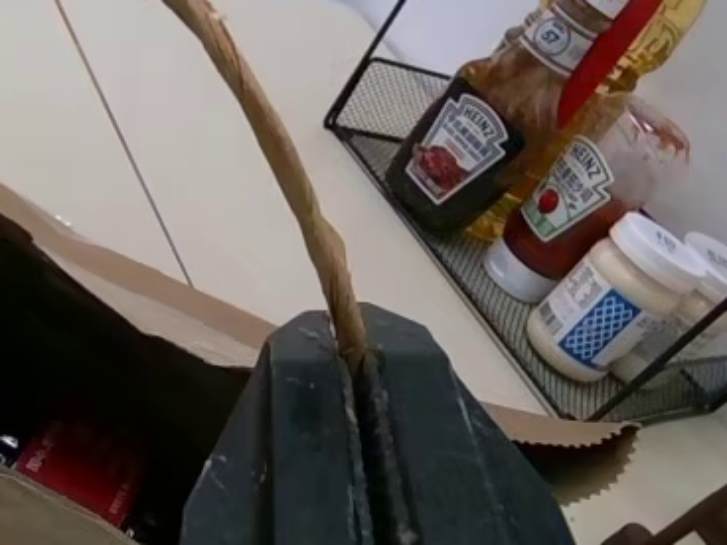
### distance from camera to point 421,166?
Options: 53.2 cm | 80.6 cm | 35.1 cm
53.2 cm

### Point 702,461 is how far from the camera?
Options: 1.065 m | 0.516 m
0.516 m

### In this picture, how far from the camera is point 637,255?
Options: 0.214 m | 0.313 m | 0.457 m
0.457 m

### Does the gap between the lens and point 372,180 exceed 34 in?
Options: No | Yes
No

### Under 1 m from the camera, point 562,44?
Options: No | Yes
Yes

